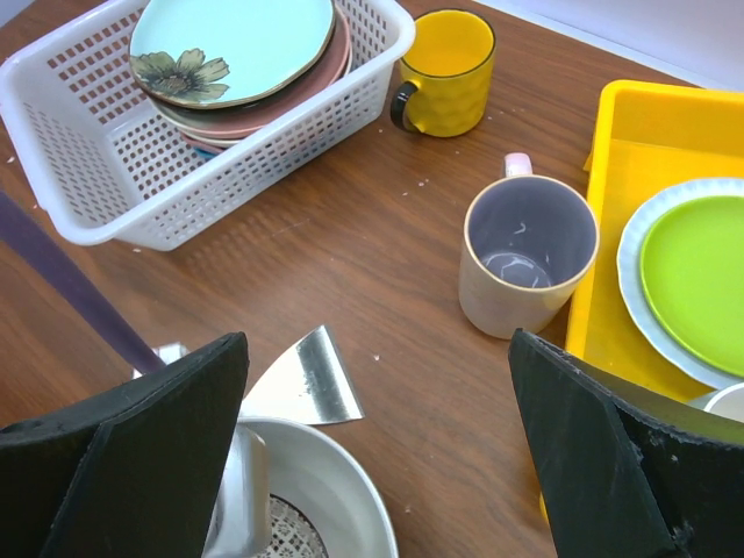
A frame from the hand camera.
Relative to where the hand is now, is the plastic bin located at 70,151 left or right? left
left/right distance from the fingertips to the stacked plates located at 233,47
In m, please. left: 0.140
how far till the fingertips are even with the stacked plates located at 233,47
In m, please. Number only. 0.369
